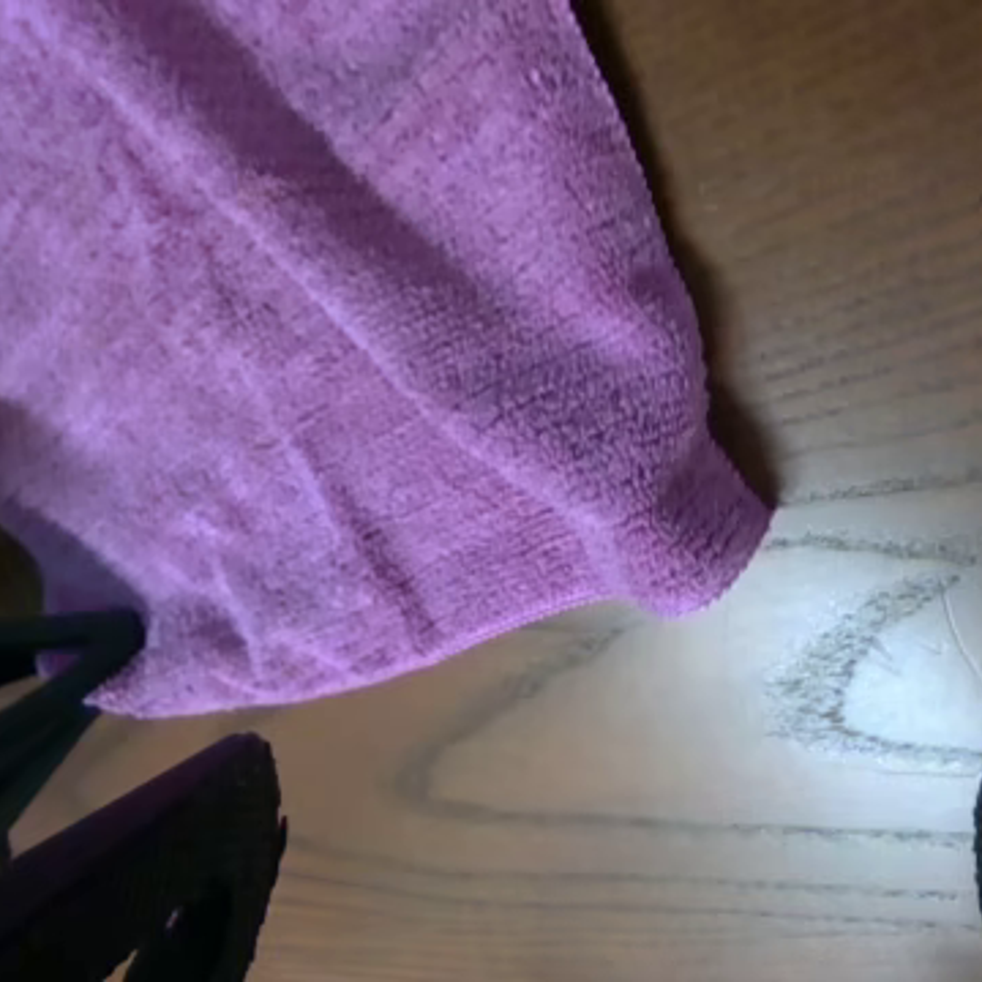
| sideways offset of the purple cloth located at <233, 244> from fingertips | 10.1 cm left |
| the purple cloth located at <233, 244> up/down offset (gripper frame) | 3.4 cm up |
